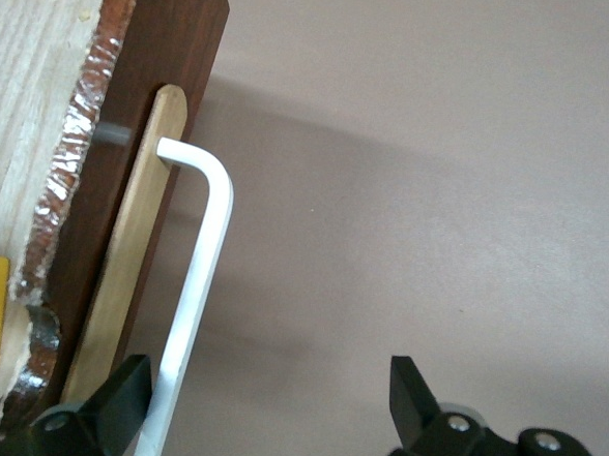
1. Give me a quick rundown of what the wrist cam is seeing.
A pale, bent metal bar is mounted on a light wooden strip along a dark brown wood edge at the left. Two black gripper fingers with visible screws poke in from the bottom. The rest is a plain greyish surface with soft shadows.
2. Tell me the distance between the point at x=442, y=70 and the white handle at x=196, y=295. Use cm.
Roughly 25.1 cm.
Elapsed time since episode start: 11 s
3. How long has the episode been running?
It has been running for 11 s.
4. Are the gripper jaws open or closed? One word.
Open
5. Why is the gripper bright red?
It isn't red, it's black.
